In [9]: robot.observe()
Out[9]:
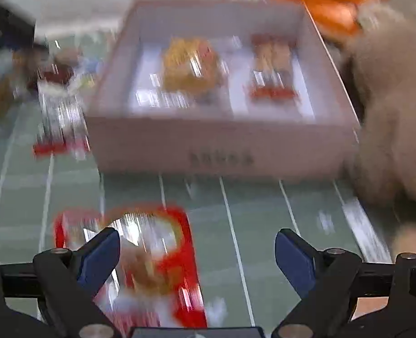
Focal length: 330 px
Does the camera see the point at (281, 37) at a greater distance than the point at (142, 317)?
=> yes
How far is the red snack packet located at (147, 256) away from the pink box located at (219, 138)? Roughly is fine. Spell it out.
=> four inches
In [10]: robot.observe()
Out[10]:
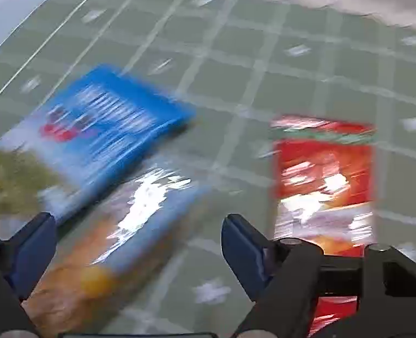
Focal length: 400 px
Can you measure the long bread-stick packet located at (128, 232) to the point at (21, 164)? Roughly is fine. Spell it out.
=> four inches
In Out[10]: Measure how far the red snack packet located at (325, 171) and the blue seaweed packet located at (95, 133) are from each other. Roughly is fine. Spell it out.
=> six inches
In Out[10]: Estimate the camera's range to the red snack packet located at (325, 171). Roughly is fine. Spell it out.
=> nine inches
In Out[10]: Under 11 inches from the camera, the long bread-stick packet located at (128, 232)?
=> yes
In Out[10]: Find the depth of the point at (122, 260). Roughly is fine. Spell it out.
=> seven inches
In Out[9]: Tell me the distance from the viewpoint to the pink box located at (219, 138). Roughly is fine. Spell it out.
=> ten inches
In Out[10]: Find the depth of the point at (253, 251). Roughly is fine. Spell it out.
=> four inches
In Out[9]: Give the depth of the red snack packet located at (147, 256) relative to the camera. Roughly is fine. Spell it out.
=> nine inches
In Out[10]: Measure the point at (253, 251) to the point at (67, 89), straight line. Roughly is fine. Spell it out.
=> eight inches
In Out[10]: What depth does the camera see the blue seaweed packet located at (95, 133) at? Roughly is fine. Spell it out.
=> ten inches
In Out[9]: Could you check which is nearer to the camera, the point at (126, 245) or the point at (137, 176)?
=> the point at (126, 245)
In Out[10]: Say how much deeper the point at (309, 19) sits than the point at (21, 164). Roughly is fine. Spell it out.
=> four inches
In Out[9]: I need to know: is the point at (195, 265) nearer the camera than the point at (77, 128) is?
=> yes
